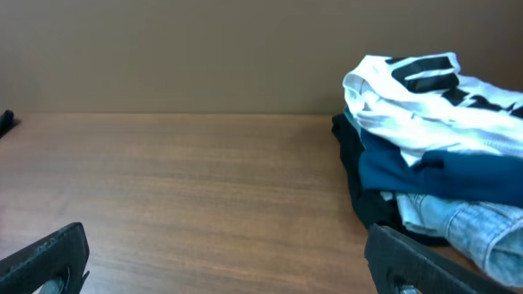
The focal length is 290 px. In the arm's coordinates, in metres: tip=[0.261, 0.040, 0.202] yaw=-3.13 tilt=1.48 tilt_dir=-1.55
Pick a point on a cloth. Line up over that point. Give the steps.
Cloth: at (430, 108)
Where the gripper would land: below the picture
Offset right in the picture: about 0.212 m
Offset up in the picture: about 0.232 m
Picture right, in the arm's axes = (cos(yaw), sin(yaw)) = (cos(-3.13), sin(-3.13)) = (-1.000, -0.012)
Picture up, in the arm's axes = (-sin(yaw), cos(yaw)) = (0.012, -1.000)
Move = offset right * picture right + offset up * picture up = 0.212 * (-1.000, -0.012) + 0.232 * (0.012, -1.000) = (-0.209, -0.235) m
New position = tip + move = (0.261, 0.040) + (-0.209, -0.235) = (0.052, -0.195) m
Length of the move = sqrt((-0.209)^2 + (-0.235)^2) = 0.314 m
Lined up already (within 0.02 m)? 0.314 >= 0.02, so no
